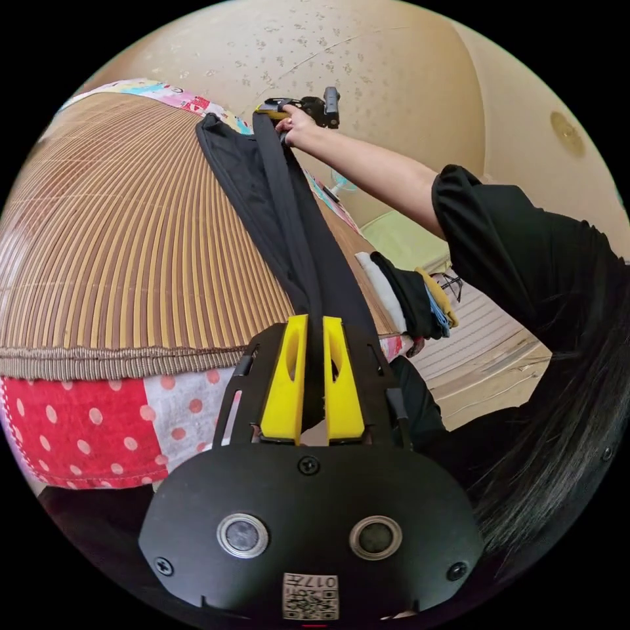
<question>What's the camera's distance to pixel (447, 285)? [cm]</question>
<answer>228.4 cm</answer>
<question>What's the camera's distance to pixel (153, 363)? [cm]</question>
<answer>9.7 cm</answer>
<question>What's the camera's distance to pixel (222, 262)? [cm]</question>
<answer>18.2 cm</answer>
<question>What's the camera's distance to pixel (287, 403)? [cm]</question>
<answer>7.0 cm</answer>
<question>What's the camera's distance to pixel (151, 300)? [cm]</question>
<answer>11.0 cm</answer>
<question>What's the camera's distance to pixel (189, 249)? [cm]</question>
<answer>15.7 cm</answer>
